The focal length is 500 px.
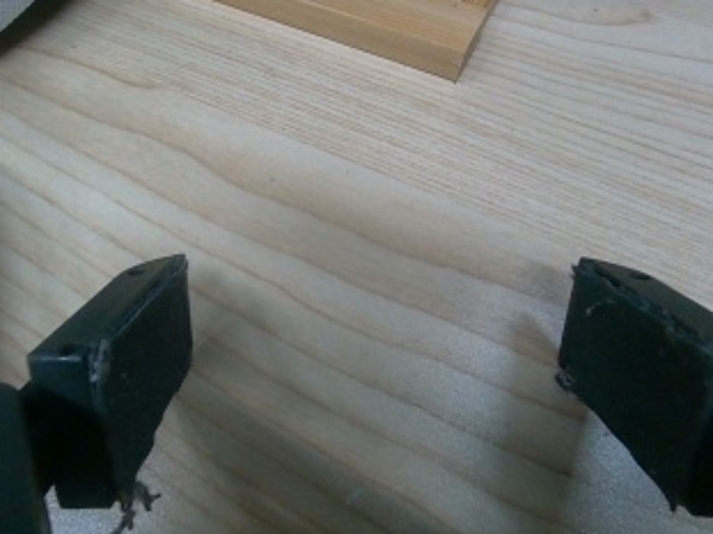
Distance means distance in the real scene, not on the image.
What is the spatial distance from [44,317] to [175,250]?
31 millimetres

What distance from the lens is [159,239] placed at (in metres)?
0.116

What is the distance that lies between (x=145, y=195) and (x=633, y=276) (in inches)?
4.19

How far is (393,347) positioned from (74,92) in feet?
0.376

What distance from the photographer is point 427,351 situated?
0.106 meters

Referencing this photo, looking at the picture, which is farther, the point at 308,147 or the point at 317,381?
the point at 308,147

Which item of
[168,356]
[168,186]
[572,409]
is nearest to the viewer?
[168,356]

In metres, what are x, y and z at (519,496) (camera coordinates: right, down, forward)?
(0.030, 0.042, 0.094)

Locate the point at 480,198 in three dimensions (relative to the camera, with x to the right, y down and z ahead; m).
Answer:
(0.030, -0.017, 0.125)

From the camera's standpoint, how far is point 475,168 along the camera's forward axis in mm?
129

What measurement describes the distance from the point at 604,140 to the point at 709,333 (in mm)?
83

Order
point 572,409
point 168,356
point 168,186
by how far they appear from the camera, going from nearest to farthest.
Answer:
1. point 168,356
2. point 572,409
3. point 168,186

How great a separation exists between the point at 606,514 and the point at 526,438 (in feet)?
0.059

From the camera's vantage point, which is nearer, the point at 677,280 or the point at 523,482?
the point at 523,482

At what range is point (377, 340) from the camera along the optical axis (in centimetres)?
10.6

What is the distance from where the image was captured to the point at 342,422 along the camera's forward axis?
3.87 inches

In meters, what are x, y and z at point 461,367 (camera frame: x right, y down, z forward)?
(0.022, 0.021, 0.105)

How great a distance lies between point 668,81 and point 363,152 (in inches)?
3.61

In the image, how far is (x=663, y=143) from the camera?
0.135m

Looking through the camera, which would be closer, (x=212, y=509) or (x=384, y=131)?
(x=212, y=509)

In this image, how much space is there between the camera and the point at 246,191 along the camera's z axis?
0.123m

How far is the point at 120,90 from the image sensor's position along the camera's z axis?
13.8 centimetres

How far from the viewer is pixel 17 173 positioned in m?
0.123
